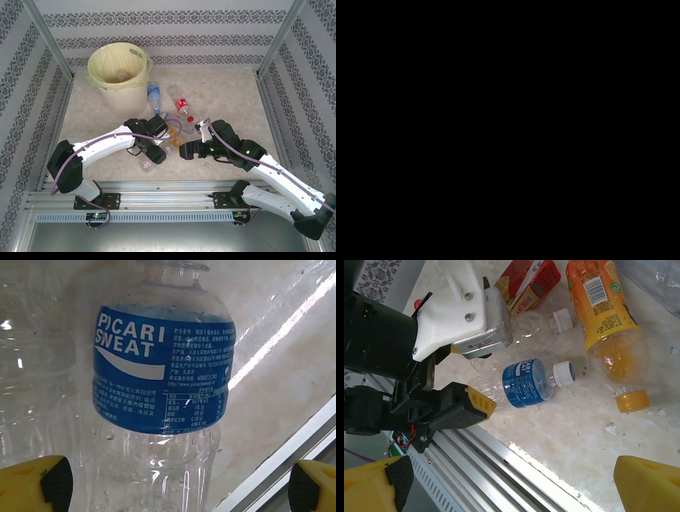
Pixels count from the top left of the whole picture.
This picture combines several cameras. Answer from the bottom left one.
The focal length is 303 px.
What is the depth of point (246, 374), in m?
0.185
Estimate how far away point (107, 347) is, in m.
0.118
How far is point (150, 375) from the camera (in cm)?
11.2
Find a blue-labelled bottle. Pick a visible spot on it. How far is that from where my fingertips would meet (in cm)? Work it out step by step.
Where the fingertips would meet: pixel (180, 472), depth ≈ 9.4 cm
Blue-labelled bottle: pixel (161, 375), depth ≈ 11.2 cm
Forward = object depth − fingertip depth = 11.2 − 9.4 = 1.8 cm
Right of the fingertips ≈ -0.7 cm
Down from the fingertips ≈ -2.9 cm
Straight-line distance = √(forward² + right² + down²) = √(1.8² + (-0.7)² + (-2.9)²) = 3.5 cm
